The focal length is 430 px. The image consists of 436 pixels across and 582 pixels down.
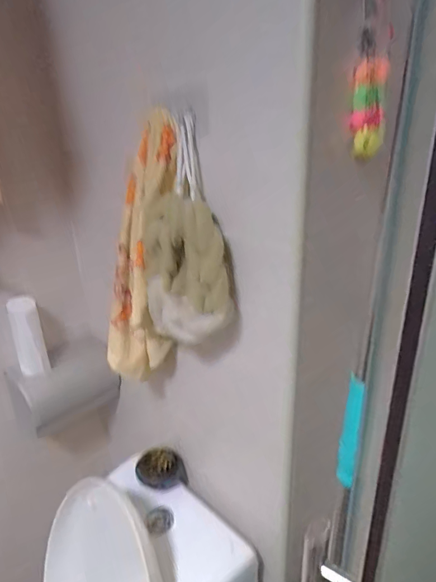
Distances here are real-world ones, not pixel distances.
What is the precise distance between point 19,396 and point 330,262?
725 millimetres

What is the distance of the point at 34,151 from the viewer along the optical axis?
66.2 cm

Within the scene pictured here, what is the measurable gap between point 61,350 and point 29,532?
0.447m

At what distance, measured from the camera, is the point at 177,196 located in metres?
0.598

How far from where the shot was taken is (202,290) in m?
0.592

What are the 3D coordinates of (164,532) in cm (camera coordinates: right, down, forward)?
(-9.8, 44.4, 79.3)

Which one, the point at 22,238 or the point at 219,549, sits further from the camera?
the point at 22,238

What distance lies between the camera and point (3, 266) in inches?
39.12

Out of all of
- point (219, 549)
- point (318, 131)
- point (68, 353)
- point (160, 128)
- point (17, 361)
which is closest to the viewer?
point (318, 131)

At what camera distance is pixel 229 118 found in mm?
580

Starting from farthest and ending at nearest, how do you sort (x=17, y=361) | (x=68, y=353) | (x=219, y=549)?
(x=68, y=353), (x=17, y=361), (x=219, y=549)

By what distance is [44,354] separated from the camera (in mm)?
893

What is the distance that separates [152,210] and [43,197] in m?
0.328

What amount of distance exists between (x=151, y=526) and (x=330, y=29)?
82.8cm

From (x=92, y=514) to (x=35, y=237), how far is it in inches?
22.51

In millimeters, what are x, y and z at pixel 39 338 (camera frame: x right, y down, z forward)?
(-362, 97, 872)

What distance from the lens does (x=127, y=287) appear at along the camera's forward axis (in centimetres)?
68.0

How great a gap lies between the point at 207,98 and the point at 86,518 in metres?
0.720

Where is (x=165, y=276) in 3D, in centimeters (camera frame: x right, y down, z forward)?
(-7.7, -2.2, 62.8)

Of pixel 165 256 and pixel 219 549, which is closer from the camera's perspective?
pixel 165 256

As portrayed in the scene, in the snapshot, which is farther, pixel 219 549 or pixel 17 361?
pixel 17 361

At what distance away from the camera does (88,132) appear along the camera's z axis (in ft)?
2.057

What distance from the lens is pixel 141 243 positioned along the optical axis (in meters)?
0.627
